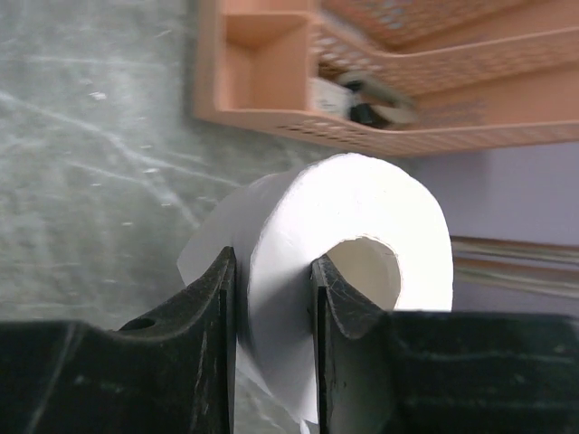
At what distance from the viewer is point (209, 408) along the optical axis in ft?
0.299

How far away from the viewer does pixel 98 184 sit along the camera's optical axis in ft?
0.892

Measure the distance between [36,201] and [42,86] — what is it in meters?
0.080

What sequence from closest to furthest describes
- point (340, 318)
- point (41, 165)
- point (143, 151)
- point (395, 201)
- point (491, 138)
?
1. point (340, 318)
2. point (395, 201)
3. point (41, 165)
4. point (143, 151)
5. point (491, 138)

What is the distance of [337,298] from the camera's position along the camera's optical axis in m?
0.092

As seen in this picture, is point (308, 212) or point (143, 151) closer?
point (308, 212)

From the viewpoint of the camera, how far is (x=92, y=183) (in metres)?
0.269

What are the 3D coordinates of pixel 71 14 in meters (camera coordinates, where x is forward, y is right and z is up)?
(0.255, -0.163, 0.145)

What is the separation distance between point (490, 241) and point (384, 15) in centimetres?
33.3

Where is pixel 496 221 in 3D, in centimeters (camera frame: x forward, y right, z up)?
(55.5, 31.4, -1.0)

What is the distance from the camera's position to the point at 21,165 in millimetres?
239

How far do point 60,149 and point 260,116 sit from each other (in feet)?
0.508

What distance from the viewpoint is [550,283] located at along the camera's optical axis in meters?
0.498

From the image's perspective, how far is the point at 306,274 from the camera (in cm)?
12.7

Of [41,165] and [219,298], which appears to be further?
[41,165]

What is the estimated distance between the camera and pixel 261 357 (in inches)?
4.69

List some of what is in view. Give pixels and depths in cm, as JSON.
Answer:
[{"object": "plain white paper towel roll", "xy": [362, 226], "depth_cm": 13.9}]

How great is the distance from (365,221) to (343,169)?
0.074 feet
